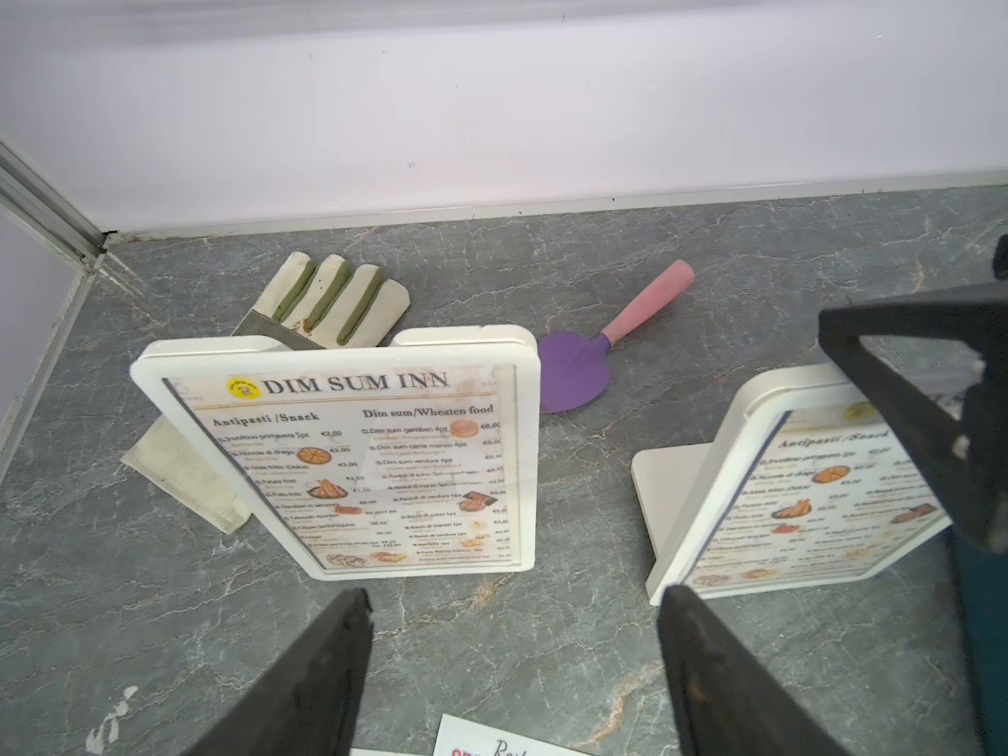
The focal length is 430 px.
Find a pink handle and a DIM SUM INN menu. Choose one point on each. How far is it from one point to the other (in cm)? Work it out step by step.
Pink handle: pixel (673, 279), depth: about 40.7 cm
DIM SUM INN menu: pixel (380, 458), depth: about 21.8 cm
Gap across the image: about 25.8 cm
Depth gap = 40.7 - 21.8 = 18.9 cm
Total distance = sqrt(gap across the image^2 + depth gap^2) = sqrt(25.8^2 + 18.9^2) = 32.0 cm
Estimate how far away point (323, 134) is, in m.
0.44
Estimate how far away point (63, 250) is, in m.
0.49
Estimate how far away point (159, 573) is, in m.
0.33
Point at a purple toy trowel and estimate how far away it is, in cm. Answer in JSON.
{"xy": [572, 363], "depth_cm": 40.3}
